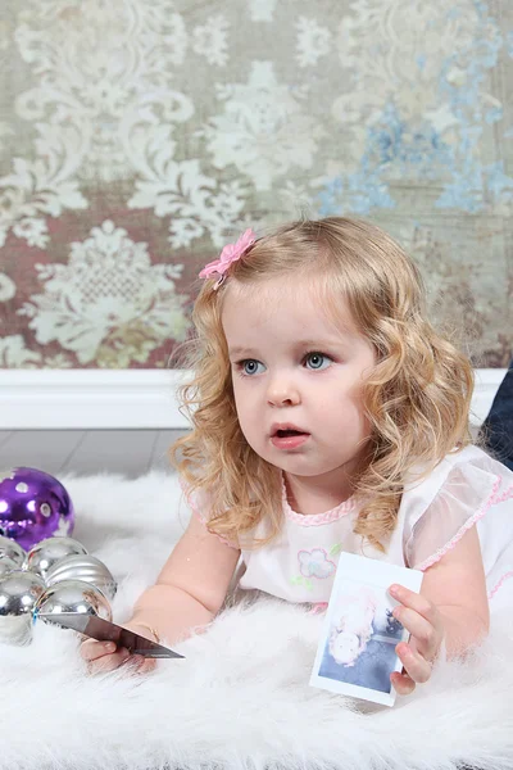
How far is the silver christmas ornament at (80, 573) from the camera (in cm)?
107.8
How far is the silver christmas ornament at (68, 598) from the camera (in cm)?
97.3
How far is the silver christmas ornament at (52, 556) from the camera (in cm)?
117.1
